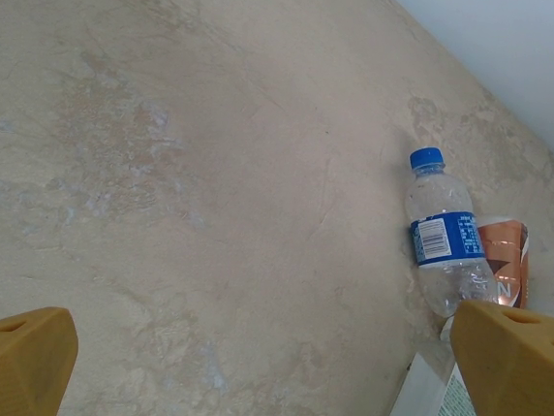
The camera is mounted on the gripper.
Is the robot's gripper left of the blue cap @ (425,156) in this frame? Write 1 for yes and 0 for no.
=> 1
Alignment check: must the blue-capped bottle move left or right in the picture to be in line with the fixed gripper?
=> left
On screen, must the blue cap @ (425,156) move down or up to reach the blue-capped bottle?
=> down
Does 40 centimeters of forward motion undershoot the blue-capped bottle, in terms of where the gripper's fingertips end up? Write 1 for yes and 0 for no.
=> 0
